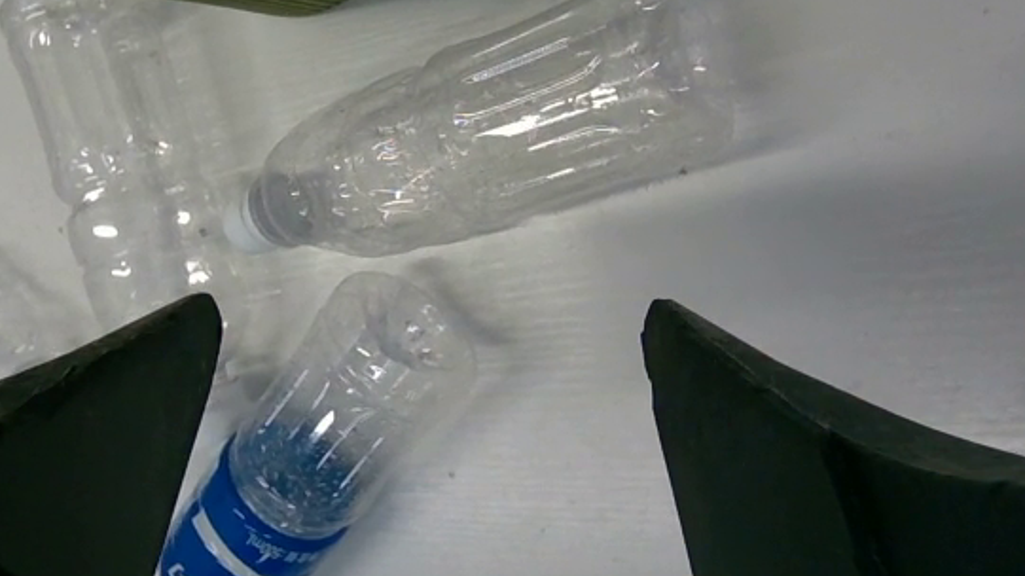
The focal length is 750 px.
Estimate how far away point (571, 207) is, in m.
0.29
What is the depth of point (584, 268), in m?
0.29
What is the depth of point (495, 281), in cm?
30.6
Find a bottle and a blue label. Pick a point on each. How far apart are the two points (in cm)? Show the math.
Bottle: pixel (377, 376), depth ~ 28.1 cm
Blue label: pixel (232, 567), depth ~ 29.5 cm
Difference across the image ~ 10.0 cm
Depth difference = 29.5 - 28.1 = 1.4 cm
Straight-line distance = sqrt(difference across the image**2 + depth difference**2) = sqrt(10.0**2 + 1.4**2) = 10.1 cm
